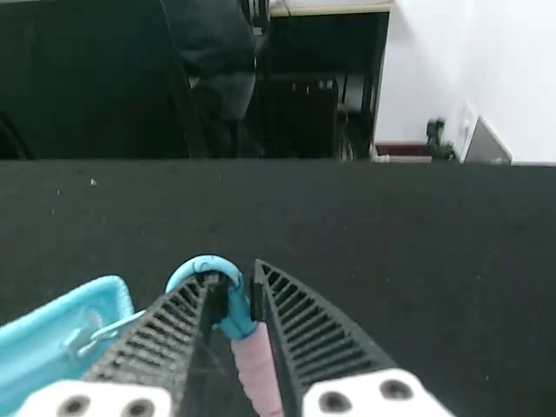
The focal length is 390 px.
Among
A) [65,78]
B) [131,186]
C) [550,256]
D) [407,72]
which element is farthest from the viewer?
[407,72]

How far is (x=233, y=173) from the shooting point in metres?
0.397

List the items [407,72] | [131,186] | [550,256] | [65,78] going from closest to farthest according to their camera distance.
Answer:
[550,256]
[131,186]
[65,78]
[407,72]

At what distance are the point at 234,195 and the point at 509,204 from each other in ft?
0.769

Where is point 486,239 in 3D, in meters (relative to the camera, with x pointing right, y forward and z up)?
(0.161, 0.300, -0.026)

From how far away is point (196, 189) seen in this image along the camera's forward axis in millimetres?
382

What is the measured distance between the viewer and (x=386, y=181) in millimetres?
363

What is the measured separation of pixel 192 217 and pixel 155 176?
8.2 cm

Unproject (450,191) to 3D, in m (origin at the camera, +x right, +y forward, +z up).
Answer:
(0.154, 0.344, 0.012)

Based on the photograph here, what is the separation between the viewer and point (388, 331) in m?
0.252

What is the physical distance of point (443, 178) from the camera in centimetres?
35.8

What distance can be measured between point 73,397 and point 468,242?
0.956ft

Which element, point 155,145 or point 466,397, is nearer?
point 466,397

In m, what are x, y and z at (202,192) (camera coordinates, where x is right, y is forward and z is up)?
(-0.067, 0.378, 0.012)

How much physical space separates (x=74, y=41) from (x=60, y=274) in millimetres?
400

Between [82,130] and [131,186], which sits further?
[82,130]

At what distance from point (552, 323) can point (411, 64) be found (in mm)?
1111

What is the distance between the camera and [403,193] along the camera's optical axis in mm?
348

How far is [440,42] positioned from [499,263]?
1.074 metres

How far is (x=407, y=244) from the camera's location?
30.4 cm

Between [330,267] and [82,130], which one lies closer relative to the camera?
[330,267]

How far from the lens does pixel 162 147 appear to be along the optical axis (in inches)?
27.18

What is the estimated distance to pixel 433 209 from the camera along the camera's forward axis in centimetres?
32.9
